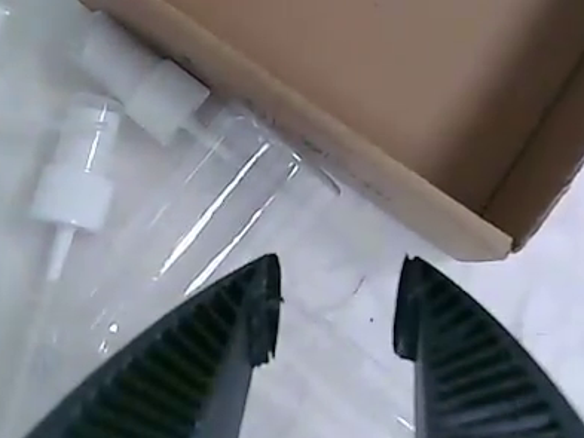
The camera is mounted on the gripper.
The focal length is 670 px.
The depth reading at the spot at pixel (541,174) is 19 centimetres.
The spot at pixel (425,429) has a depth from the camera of 9 centimetres.
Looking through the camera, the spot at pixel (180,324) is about 12 centimetres away.
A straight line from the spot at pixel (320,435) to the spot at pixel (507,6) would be 16 centimetres long.
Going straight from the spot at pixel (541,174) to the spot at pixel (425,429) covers 12 centimetres.
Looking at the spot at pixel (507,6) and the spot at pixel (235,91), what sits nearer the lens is the spot at pixel (235,91).
